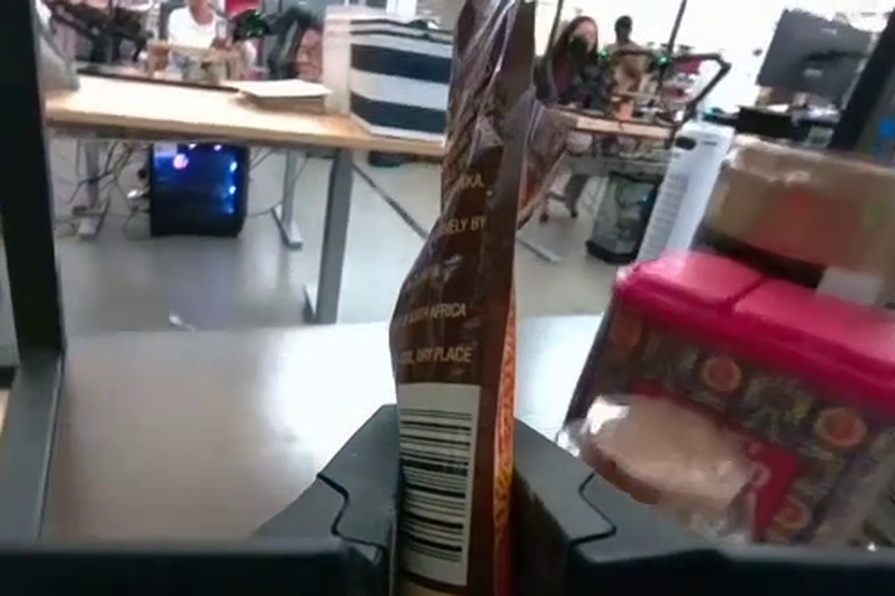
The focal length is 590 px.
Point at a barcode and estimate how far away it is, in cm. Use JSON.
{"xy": [436, 406], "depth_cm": 7.8}
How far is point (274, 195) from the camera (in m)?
3.599
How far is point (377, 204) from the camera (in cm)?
408.7
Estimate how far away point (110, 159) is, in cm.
318.8
